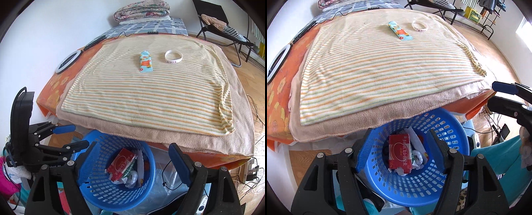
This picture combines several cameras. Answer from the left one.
[request] Is the separation between the point at (67, 163) and the camera under 140 millimetres? True or false?
[reply] True
[request] Of the two, the bed at (149, 92) and the teal wrapper at (146, 61), which is closest to the camera?
[reply] The bed
[request] Which is nearest the camera out of the point at (93, 127) and the point at (120, 168)?
[reply] The point at (93, 127)
[request] Estimate depth: the point at (116, 197). Answer in millimetres.
[reply] Approximately 257 millimetres
[request] Which lies at a shorter distance from the camera: the point at (116, 76) or the point at (57, 58)?
[reply] The point at (116, 76)
[request] depth from camera for the point at (93, 136)
Answer in millimetres.
[reply] Approximately 310 millimetres
